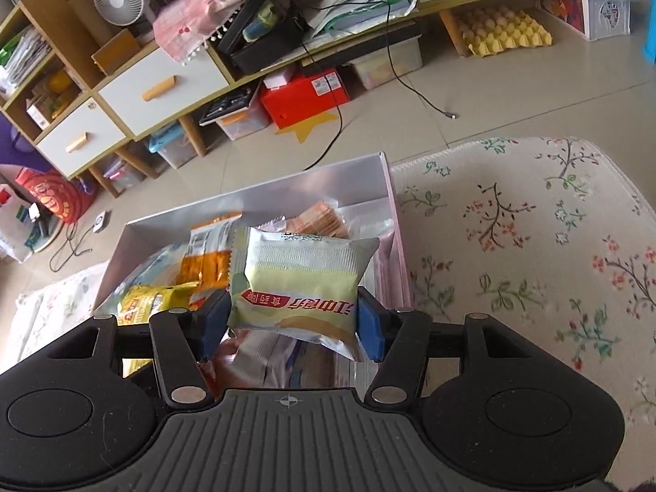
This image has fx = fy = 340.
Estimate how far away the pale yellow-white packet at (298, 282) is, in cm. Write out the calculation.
Actual size ≈ 4.2 cm
Edges: (290, 336), (307, 235)
Size in pixels = sqrt((307 - 290)^2 + (336 - 235)^2) = 102 px
Distance from the camera = focal length * actual size / size in pixels = 340 * 4.2 / 102 = 14.0 cm
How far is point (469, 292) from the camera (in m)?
0.18
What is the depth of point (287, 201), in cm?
26.6
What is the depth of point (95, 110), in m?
0.91
